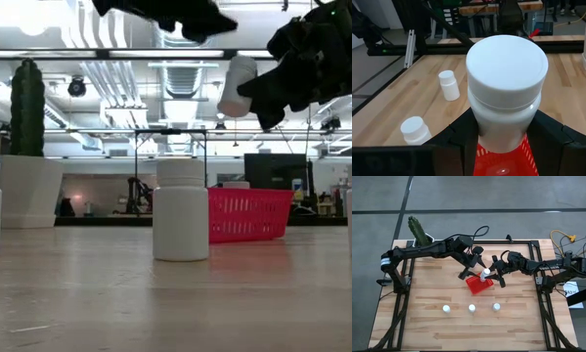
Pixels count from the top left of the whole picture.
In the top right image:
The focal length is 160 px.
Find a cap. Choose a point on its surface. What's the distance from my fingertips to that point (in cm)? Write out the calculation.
Where the fingertips would meet: pixel (505, 114), depth: about 10.9 cm
Cap: pixel (505, 66), depth: about 6.4 cm
Ahead = object depth - fingertip depth = 6.4 - 10.9 = -4.5 cm
Right of the fingertips: about -0.4 cm
Down from the fingertips: about -2.7 cm
Total distance = sqrt(ahead^2 + right^2 + down^2) = sqrt((-4.5)^2 + (-0.4)^2 + (-2.7)^2) = 5.3 cm
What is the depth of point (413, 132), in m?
0.246
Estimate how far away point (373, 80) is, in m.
2.220
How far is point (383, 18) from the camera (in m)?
3.709
